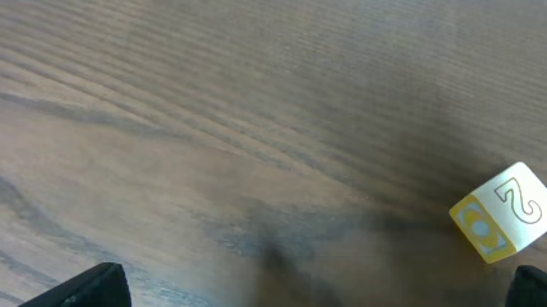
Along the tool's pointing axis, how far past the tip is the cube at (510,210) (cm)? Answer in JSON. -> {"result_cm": 7.1}
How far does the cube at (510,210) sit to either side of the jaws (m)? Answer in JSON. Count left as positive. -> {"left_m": -0.083}
